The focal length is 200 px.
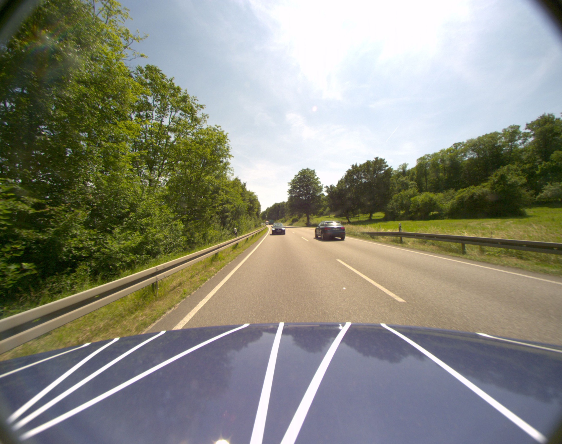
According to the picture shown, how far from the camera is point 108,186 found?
283 inches

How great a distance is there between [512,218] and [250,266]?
42825mm

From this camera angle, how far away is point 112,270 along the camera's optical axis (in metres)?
6.50

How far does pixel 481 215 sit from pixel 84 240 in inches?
2010

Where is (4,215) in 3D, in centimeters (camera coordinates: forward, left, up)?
(392, 551, 18)

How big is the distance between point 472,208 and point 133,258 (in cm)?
5064

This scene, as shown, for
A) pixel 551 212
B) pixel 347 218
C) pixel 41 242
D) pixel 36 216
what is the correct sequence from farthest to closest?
pixel 347 218 → pixel 551 212 → pixel 36 216 → pixel 41 242

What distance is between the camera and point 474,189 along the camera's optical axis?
37050mm

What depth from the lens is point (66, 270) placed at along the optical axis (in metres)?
5.59

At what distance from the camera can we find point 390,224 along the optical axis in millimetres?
39159

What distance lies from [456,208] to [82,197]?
52008 mm

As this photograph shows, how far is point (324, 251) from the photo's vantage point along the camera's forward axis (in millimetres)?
10637

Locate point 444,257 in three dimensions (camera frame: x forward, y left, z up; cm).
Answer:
(798, -657, -133)

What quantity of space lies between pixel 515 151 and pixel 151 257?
11008 cm

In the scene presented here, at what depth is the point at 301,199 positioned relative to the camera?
208 feet

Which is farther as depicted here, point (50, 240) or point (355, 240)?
point (355, 240)

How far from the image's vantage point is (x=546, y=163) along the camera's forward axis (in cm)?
5351

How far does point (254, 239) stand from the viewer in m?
18.5

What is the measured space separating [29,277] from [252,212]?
42792mm

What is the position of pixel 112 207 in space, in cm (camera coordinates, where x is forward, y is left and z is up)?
(650, 559, 55)

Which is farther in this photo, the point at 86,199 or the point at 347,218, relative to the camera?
the point at 347,218

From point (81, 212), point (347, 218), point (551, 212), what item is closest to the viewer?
point (81, 212)

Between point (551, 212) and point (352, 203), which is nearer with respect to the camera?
point (551, 212)
